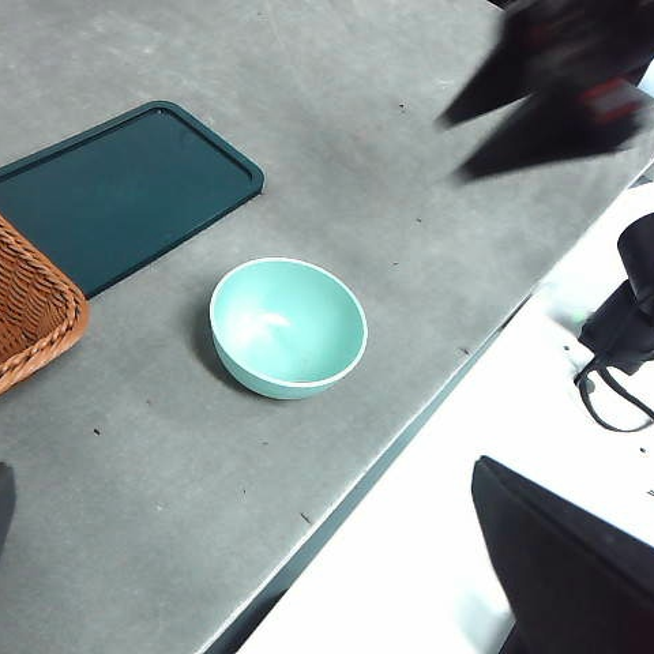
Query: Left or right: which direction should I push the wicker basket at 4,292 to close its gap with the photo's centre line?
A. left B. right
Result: B
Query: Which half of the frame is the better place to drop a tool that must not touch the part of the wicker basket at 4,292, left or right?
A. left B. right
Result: B
